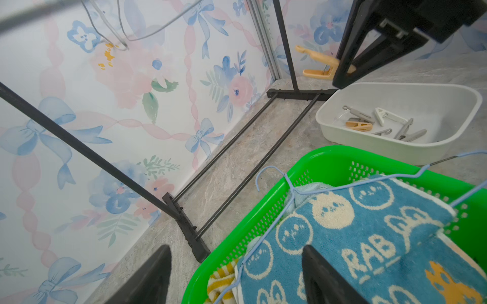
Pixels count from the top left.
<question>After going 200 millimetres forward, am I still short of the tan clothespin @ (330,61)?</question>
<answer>No</answer>
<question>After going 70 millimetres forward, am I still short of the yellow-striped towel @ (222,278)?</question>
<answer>Yes</answer>
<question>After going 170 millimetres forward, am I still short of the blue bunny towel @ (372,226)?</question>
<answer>No</answer>
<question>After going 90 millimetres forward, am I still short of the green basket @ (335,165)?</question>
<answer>Yes</answer>
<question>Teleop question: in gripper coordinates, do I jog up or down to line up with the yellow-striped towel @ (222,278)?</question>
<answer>Down</answer>
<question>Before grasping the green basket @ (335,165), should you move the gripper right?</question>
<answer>Yes</answer>
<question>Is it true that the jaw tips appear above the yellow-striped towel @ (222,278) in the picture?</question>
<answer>Yes</answer>
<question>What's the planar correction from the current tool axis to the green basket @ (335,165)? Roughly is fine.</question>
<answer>18 centimetres right / 7 centimetres down</answer>
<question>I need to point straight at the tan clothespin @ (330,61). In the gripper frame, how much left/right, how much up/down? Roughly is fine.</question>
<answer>11 centimetres right / 9 centimetres up</answer>
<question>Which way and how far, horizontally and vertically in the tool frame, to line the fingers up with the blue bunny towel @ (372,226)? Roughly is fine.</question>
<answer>16 centimetres right / 7 centimetres down</answer>
